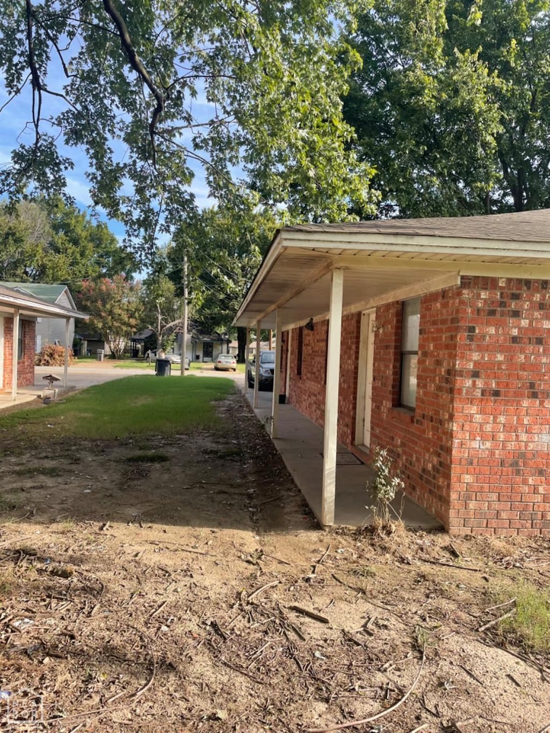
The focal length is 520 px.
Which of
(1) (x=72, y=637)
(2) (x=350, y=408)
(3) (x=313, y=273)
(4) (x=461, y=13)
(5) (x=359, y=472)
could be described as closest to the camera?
(1) (x=72, y=637)

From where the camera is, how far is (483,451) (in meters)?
4.95

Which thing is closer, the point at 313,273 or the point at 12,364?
the point at 313,273

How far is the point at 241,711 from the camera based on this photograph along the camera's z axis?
2508 millimetres

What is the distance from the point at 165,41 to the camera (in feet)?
29.3

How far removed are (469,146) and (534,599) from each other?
15.1 m

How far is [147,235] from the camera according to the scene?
992 centimetres

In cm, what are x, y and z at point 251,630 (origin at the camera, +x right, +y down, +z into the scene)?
(-15, 167, 328)

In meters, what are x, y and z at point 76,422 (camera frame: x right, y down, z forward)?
(-4.63, 1.30, 12.06)

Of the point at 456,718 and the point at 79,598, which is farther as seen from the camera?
the point at 79,598

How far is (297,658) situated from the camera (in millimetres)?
2984

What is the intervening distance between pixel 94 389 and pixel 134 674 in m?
19.1

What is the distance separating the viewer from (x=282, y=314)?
36.4ft

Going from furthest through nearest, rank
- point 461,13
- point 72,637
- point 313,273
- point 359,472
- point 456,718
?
1. point 461,13
2. point 359,472
3. point 313,273
4. point 72,637
5. point 456,718

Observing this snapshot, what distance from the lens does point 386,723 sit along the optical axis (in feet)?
8.04

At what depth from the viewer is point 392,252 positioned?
448 centimetres

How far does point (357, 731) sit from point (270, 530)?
2.89 m

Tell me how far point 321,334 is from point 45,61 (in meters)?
7.22

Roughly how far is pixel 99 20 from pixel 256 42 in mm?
3230

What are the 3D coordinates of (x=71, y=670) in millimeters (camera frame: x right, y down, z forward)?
(-1094, 1635, 2779)

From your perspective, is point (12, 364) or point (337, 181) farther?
point (12, 364)

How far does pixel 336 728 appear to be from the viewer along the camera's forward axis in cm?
240

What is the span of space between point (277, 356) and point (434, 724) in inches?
323
